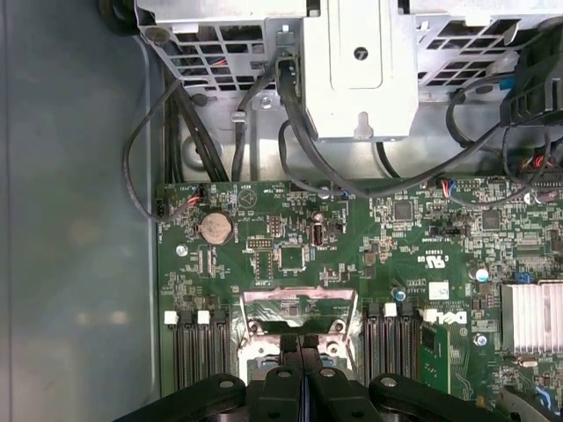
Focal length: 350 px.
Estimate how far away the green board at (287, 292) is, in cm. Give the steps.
Real span ≈ 22.5 cm
Endpoints: (158, 290), (499, 296)
Span in pixels = √((499 − 158)² + (296 − 290)²) = 341 px
Depth = focal length × real span / span in pixels = 350 × 22.5 / 341 = 23.1 cm
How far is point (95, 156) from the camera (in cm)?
16.4
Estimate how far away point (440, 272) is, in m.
0.23
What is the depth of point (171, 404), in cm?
9.3
